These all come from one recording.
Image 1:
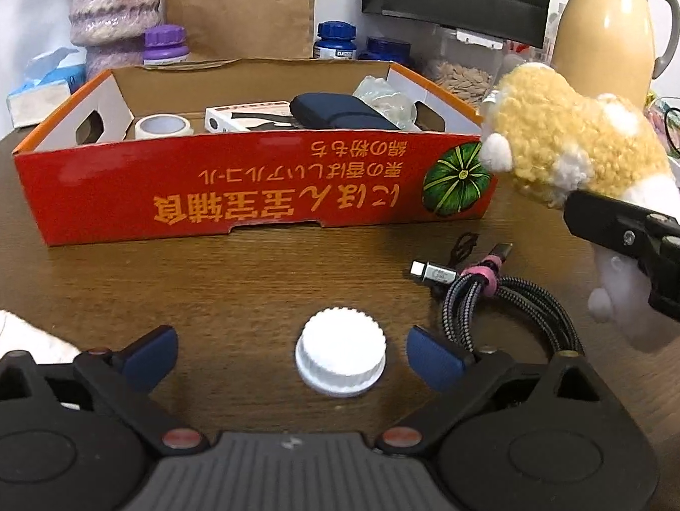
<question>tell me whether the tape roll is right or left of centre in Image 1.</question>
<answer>left</answer>
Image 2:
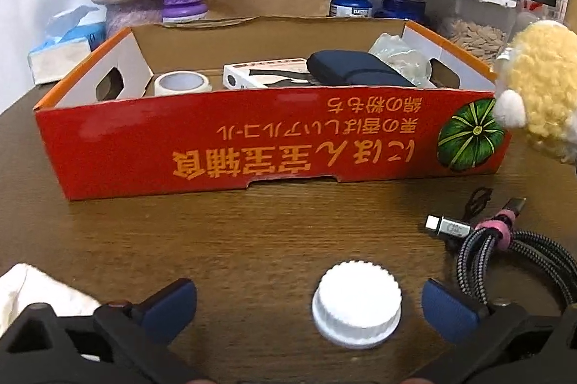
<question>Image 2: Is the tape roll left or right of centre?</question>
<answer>left</answer>
